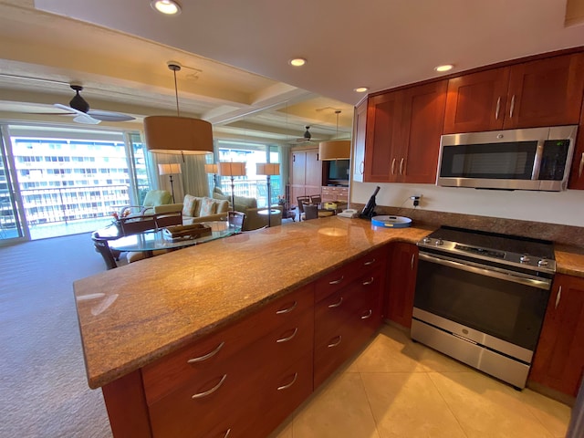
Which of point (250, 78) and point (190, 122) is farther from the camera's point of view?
point (250, 78)

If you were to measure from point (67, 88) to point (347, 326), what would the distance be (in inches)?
196

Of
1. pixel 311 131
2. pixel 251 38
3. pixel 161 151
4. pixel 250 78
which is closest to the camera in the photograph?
pixel 251 38

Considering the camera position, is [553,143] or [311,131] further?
[311,131]

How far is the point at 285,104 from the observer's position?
3.70 metres

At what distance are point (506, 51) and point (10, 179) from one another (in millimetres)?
7608

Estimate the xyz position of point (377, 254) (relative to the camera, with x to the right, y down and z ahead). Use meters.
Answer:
(0.67, 0.28, 1.87)

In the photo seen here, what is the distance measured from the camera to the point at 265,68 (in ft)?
5.74

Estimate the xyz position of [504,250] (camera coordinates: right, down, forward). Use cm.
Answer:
(144, 21, 162)

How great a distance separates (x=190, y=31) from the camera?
1.29 meters

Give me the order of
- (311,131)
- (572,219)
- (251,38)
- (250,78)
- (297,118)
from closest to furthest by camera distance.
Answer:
1. (251,38)
2. (572,219)
3. (250,78)
4. (297,118)
5. (311,131)

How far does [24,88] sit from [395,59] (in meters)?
5.04

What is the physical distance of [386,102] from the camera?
2207 mm

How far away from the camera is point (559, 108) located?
1.48 metres

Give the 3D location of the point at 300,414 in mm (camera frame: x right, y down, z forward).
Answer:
(53, 1201, 1462)

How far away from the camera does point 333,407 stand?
59.4 inches

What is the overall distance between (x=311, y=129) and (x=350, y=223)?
492cm

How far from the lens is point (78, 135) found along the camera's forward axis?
18.0ft

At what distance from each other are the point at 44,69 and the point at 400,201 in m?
3.96

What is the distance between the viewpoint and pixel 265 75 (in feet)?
6.13

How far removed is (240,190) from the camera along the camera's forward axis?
27.7 ft

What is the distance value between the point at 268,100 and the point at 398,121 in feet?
6.81

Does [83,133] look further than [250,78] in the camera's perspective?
Yes
